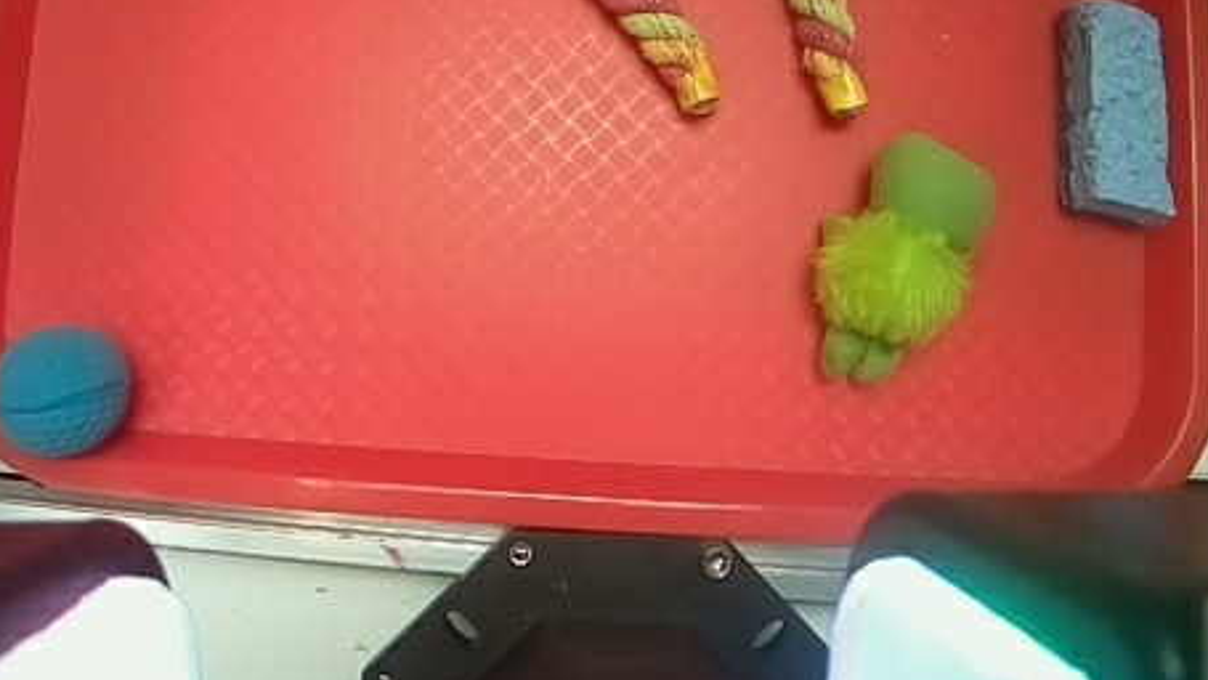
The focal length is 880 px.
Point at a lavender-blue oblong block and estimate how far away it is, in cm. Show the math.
Position in the image: (1116, 107)
Edge pixels: (1061, 115), (1167, 109)
Span in the image = √((1167 − 1061)² + (115 − 109)²) = 106 px
Real span ≈ 3.1 cm
Depth = focal length × real span ÷ span in the image = 880 × 3.1 ÷ 106 = 25.7 cm
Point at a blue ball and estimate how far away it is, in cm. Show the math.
Position in the image: (65, 391)
Edge pixels: (62, 328), (62, 458)
Span in the image = 458 − 328 = 130 px
Real span ≈ 3.9 cm
Depth = focal length × real span ÷ span in the image = 880 × 3.9 ÷ 130 = 26.4 cm
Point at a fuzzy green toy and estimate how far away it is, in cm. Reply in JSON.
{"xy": [901, 256], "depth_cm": 25.1}
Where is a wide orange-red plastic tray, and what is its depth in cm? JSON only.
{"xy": [343, 272], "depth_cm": 28.9}
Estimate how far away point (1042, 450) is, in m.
0.275
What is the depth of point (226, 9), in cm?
29.9
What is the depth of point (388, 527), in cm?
28.3
